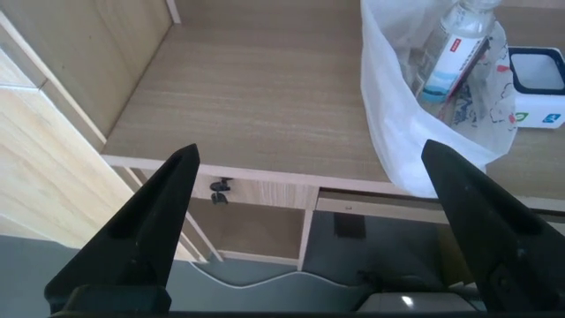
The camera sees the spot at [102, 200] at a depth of 57 cm.
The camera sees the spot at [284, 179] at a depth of 39 cm.
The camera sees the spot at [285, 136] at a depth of 42 cm.
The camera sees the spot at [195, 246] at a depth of 85 cm.
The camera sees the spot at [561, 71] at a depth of 40 cm.
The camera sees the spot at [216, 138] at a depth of 42 cm.
